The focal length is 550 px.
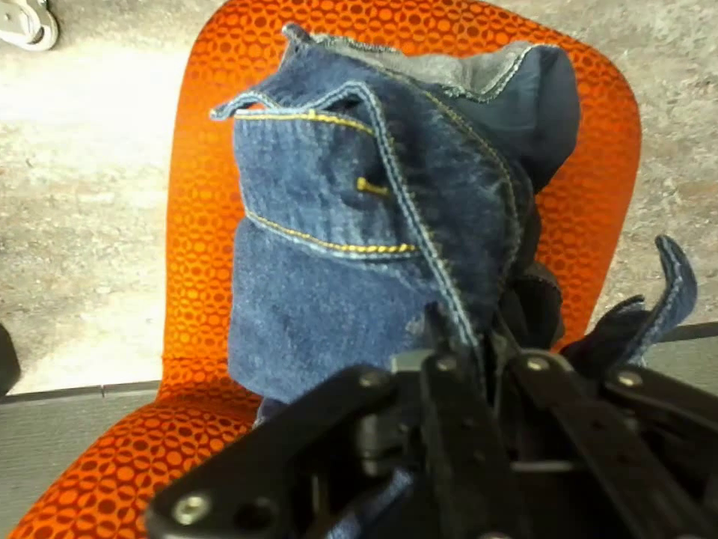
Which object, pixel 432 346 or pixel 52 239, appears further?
pixel 52 239

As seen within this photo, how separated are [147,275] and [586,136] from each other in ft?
3.404

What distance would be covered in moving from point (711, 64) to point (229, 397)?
1.079m

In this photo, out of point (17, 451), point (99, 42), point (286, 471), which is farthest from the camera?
point (17, 451)

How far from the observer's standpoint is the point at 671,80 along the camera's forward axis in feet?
3.514

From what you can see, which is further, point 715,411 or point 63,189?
point 63,189

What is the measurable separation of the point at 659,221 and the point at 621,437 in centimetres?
120.7

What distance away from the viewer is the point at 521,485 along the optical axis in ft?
0.299

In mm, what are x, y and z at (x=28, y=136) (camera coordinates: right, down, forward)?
(-718, -288, 1187)

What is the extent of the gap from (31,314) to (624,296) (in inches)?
54.40

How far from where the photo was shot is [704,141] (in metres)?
1.098

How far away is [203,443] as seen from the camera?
489 mm

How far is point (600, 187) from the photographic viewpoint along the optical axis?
1.836 feet

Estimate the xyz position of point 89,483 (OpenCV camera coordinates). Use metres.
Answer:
(-0.208, 0.165, 0.421)

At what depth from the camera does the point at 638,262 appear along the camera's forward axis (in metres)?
1.173

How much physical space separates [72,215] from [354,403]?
130.9 cm

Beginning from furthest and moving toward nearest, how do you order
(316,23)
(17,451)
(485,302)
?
1. (17,451)
2. (316,23)
3. (485,302)

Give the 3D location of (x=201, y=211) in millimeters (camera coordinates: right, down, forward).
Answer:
(-172, -63, 598)

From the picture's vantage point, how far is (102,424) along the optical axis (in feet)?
4.616

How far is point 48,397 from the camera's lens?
4.604 feet

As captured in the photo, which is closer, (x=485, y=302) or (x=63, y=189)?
(x=485, y=302)

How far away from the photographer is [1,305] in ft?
4.353

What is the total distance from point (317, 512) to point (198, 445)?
0.419m
